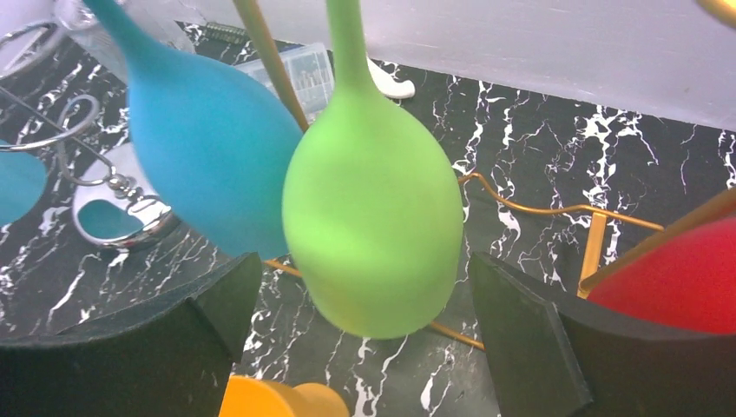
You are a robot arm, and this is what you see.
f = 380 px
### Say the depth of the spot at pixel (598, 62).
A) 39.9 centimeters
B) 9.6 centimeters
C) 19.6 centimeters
A) 39.9 centimeters

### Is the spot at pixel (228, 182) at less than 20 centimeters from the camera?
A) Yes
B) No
A) Yes

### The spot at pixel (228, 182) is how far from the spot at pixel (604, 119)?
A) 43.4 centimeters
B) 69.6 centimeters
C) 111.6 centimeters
A) 43.4 centimeters

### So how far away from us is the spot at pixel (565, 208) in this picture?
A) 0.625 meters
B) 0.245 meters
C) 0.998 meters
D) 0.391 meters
D) 0.391 meters

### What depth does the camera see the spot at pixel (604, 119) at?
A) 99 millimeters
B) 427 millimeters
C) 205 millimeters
B) 427 millimeters

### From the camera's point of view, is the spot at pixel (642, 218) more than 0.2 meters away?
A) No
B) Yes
B) Yes

